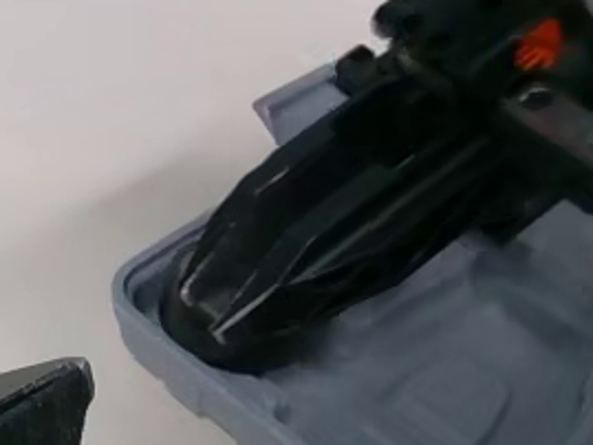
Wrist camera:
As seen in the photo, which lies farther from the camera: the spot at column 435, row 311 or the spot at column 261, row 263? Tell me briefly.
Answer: Looks like the spot at column 435, row 311.
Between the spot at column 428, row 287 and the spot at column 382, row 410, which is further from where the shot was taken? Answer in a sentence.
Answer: My answer is the spot at column 428, row 287.
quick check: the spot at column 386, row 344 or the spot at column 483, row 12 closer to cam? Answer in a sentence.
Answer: The closer one is the spot at column 483, row 12.
